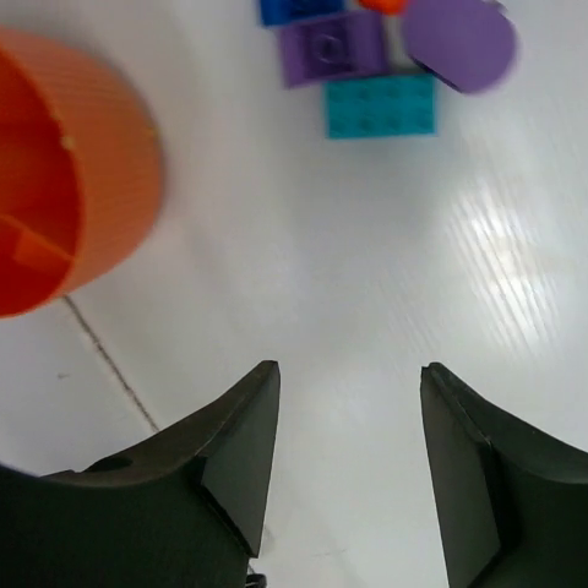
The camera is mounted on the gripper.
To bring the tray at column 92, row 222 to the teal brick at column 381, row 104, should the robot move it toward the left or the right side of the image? right
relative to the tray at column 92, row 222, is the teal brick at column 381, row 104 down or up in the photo up
